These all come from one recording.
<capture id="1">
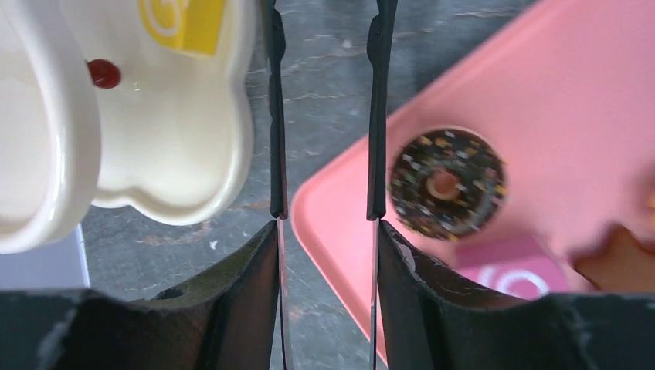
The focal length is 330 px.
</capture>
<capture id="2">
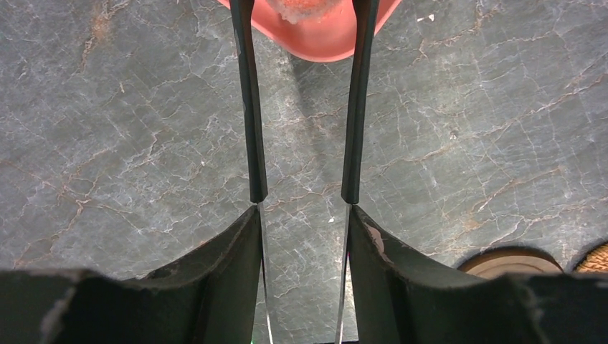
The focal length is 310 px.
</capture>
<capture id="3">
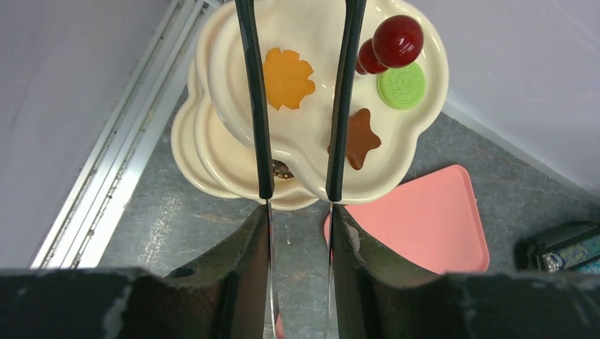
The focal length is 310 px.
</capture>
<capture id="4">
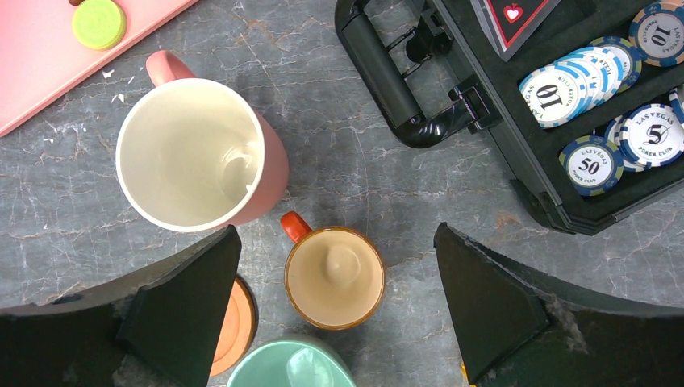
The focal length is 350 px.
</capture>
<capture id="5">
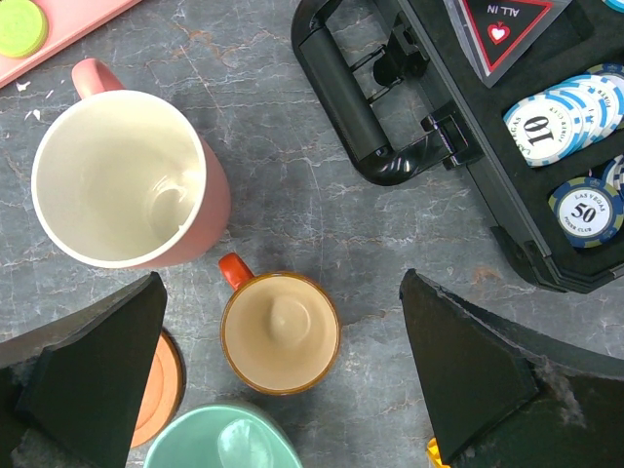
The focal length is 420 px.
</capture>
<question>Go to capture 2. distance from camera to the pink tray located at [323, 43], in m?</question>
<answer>Roughly 0.174 m from the viewpoint.</answer>
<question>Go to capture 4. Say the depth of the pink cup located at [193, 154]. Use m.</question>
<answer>The depth is 0.239 m.</answer>
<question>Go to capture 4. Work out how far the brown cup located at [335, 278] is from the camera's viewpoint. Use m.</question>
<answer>Approximately 0.269 m.</answer>
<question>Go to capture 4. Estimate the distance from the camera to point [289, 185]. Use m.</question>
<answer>Its depth is about 0.281 m.</answer>
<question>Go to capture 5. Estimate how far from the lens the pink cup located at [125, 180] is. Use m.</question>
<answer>Somewhere near 0.243 m.</answer>
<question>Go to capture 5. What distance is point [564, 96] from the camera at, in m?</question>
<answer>About 0.242 m from the camera.</answer>
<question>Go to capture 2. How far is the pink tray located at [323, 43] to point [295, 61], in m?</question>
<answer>approx 0.021 m</answer>
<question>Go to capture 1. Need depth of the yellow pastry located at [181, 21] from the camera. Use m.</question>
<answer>It's roughly 0.221 m from the lens.</answer>
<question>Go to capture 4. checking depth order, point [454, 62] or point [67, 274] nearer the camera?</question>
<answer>Closer: point [454, 62]</answer>
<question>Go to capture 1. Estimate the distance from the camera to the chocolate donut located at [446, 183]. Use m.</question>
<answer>Close to 0.191 m.</answer>
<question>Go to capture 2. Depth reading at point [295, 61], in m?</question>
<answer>It's roughly 0.187 m from the lens.</answer>
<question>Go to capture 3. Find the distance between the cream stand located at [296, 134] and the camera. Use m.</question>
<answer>It's 0.229 m away.</answer>
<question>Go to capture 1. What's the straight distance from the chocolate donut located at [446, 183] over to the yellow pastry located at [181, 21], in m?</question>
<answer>Around 0.200 m, point to point.</answer>
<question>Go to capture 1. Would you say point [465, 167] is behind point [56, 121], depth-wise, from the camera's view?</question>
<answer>Yes</answer>
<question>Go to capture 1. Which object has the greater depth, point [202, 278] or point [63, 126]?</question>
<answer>point [63, 126]</answer>
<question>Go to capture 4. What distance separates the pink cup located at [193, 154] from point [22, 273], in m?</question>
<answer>Best guess: 0.204 m.</answer>
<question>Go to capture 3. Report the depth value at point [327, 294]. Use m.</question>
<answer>0.494 m.</answer>
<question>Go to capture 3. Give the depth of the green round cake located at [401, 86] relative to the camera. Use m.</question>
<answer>Roughly 0.260 m.</answer>
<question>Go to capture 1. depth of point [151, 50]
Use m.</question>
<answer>Its depth is about 0.271 m.</answer>
